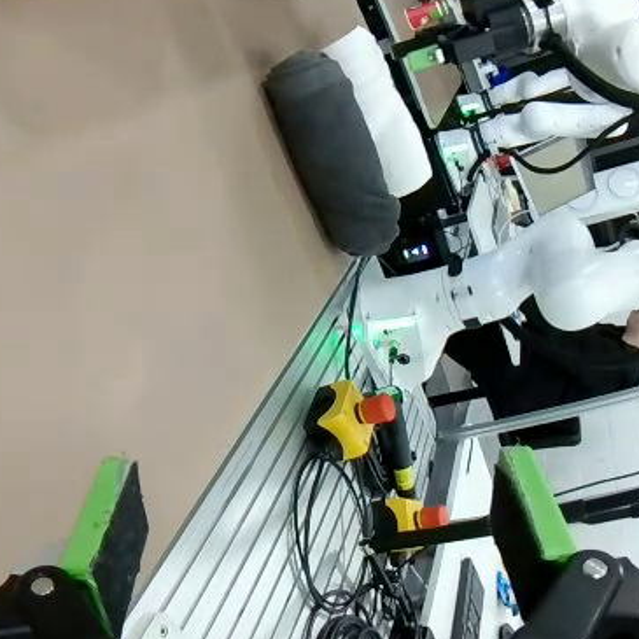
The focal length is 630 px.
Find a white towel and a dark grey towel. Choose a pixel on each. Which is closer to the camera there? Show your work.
White towel: pixel (384, 109), depth: about 73.9 cm
Dark grey towel: pixel (328, 149), depth: about 58.8 cm
Compare the depths: 58.8 < 73.9
Answer: dark grey towel
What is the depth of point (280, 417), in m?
0.76
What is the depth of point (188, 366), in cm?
39.0
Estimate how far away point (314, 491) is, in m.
0.76
